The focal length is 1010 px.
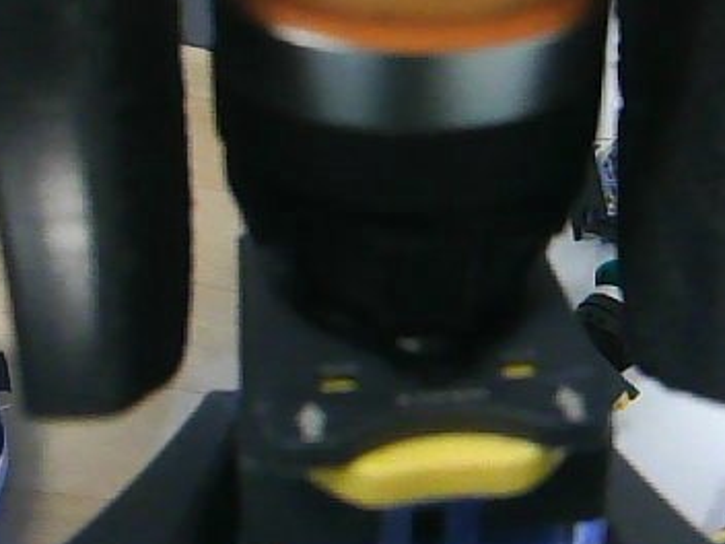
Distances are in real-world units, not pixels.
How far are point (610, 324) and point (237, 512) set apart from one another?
0.30 m

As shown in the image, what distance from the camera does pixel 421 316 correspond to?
7.7 centimetres

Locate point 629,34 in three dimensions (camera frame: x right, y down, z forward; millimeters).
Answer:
(18, -16, 67)

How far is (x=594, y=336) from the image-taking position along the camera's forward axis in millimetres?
366

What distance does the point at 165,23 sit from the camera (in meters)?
0.06

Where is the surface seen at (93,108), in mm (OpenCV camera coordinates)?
(-16, -10, 60)

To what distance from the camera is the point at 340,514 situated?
8.2 centimetres

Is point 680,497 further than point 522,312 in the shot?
Yes

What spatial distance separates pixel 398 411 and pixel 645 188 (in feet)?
0.08

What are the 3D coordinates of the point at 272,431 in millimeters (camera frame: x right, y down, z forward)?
(-7, 12, 75)

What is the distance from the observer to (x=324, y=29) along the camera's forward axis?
0.214 feet

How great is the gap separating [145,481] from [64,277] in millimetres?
33

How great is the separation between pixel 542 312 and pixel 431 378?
0.01 metres

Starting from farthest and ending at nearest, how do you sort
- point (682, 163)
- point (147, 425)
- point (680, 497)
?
1. point (147, 425)
2. point (680, 497)
3. point (682, 163)

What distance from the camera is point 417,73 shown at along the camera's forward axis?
6.5 centimetres

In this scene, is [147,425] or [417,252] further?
[147,425]

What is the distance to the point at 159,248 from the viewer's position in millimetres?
68

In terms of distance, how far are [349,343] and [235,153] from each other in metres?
0.02

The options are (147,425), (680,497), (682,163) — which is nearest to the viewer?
(682,163)

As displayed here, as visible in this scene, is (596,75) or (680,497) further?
(680,497)

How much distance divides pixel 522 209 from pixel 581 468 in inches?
0.90

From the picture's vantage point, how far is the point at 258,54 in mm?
68

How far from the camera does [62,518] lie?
1.05 meters
